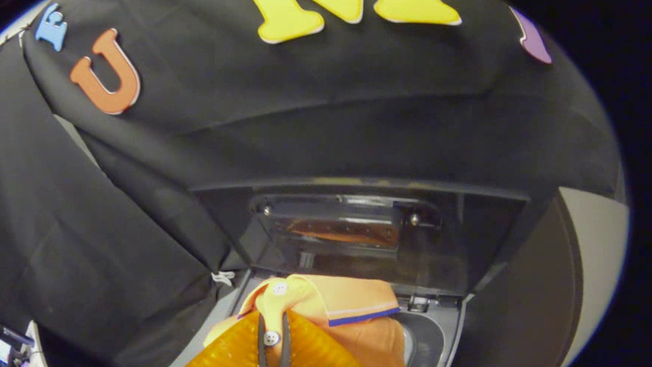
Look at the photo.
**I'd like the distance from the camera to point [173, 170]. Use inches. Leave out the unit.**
25.9

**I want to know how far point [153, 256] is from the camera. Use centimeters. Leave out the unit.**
78.1

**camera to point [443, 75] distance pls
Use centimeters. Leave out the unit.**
37.9

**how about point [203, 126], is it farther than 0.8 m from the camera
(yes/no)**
No.

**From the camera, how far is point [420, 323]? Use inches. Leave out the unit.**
11.0

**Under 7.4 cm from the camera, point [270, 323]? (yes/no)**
No.

